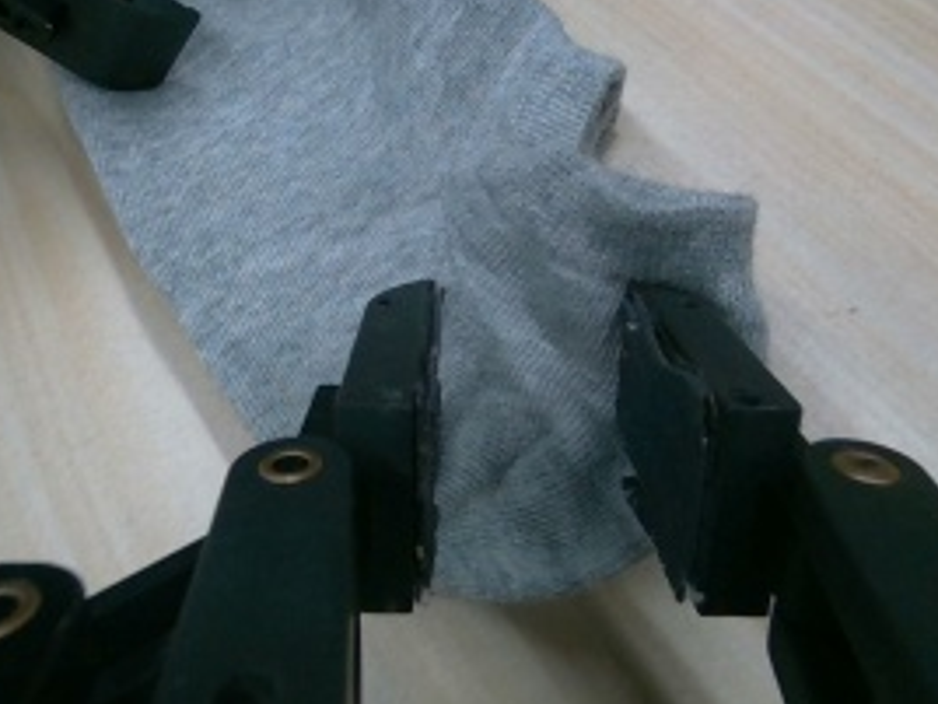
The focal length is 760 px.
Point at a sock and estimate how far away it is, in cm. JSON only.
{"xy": [372, 103], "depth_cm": 12.8}
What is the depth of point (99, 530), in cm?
11.9
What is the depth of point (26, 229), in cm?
14.7
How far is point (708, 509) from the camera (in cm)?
7.2
